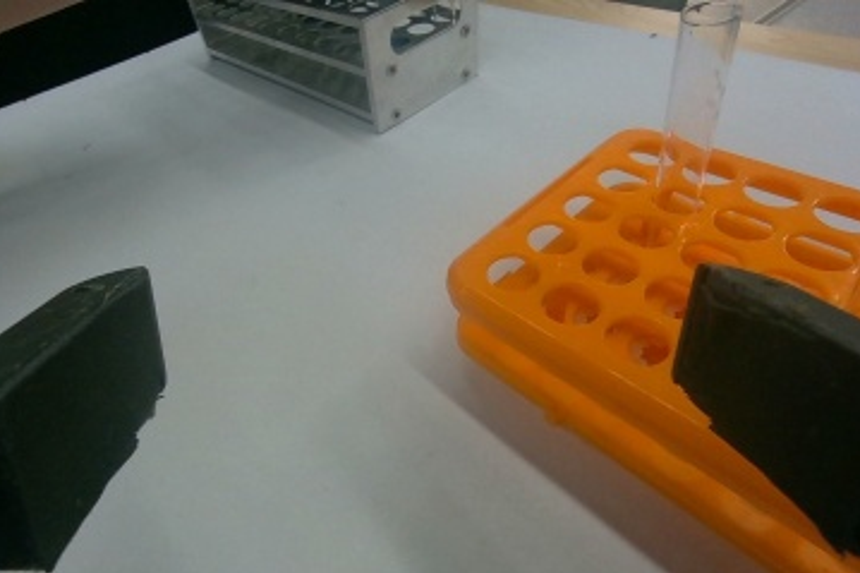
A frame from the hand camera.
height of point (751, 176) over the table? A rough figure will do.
It's 5 centimetres up.
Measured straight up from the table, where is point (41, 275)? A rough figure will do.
Its height is 0 centimetres.
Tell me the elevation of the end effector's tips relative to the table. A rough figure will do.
I'd estimate 9 centimetres.
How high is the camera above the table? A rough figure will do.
It's 18 centimetres up.
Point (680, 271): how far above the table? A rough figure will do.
It's 5 centimetres up.
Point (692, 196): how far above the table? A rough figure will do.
It's 5 centimetres up.
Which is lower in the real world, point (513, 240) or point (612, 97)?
It's point (612, 97).
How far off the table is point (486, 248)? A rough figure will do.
Its height is 5 centimetres.
